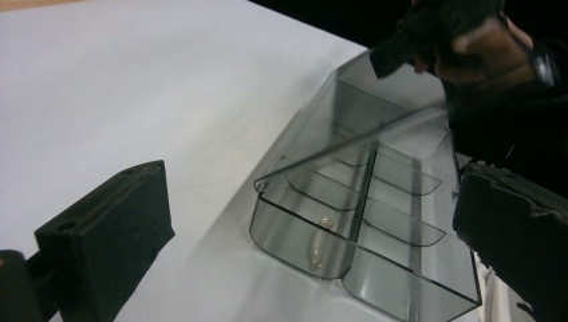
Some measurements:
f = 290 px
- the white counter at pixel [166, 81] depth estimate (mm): 290
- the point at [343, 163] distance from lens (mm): 267
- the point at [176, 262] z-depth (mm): 162
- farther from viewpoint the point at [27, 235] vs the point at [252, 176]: point at [252, 176]
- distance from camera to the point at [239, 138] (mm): 255
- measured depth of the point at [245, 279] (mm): 165
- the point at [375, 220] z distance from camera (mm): 213
